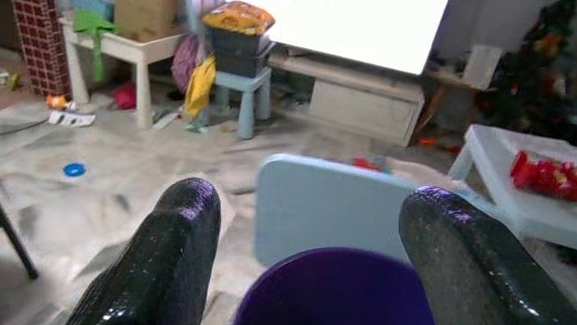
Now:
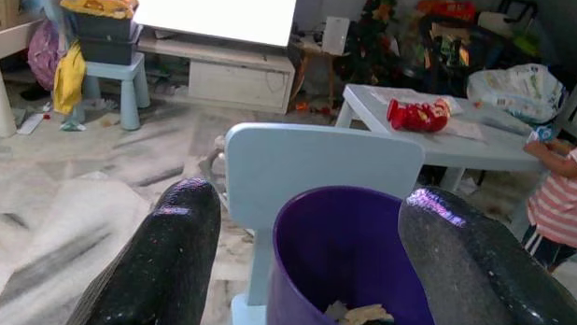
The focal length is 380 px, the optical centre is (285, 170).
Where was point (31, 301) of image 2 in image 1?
hidden
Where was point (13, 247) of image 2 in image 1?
[112, 225]
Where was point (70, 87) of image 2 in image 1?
[198, 93]
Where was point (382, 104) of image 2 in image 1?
[510, 154]
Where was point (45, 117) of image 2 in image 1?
[178, 116]
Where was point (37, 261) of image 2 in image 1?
[125, 243]
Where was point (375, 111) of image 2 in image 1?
[498, 161]
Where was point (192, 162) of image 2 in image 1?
hidden
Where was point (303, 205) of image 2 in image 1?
[312, 263]
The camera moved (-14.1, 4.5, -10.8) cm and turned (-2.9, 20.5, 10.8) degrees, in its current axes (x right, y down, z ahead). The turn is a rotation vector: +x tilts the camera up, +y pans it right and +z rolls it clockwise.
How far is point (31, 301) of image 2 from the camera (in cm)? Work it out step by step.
In image 1: hidden, so can't triangulate
Depth by eye: about 96.4 cm
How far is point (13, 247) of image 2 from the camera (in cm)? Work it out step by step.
In image 1: (112, 225)
Lens distortion: small
With the camera's turn undone = (112, 225) rotated by (2.9, -20.5, -10.8) degrees = (-73, 273)
Shift in x = -73 - 13 = -86 px
Pixels from centre = -73 - 285 = -358 px
Depth = (focal length * move right - pixels from centre * move ahead) / shift = (380 * (-14.1) - (-358) * (-10.8)) / (-86) = (-5358 - 3866.4) / (-86) = -9224.4 / (-86) = 107.3 cm
